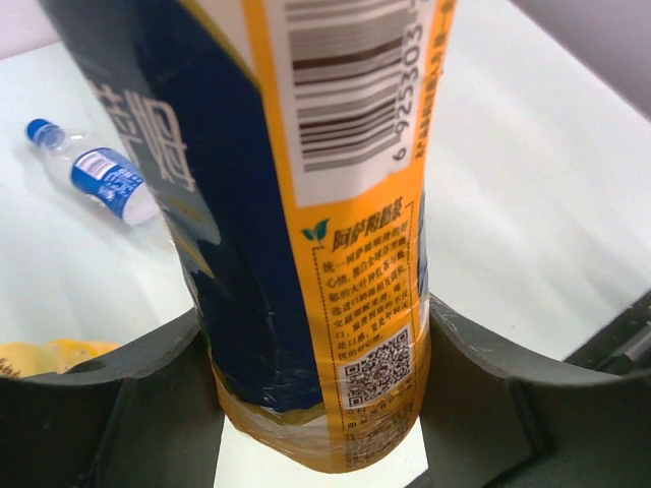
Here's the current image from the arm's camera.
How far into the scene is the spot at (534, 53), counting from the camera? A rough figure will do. about 24 in
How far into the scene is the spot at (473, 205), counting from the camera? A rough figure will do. about 19 in
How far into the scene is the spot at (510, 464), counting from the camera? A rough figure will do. about 3 in
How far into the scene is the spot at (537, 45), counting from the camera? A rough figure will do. about 25 in
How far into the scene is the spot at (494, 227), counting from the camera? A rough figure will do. about 19 in
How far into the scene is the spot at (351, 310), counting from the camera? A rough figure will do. about 3 in
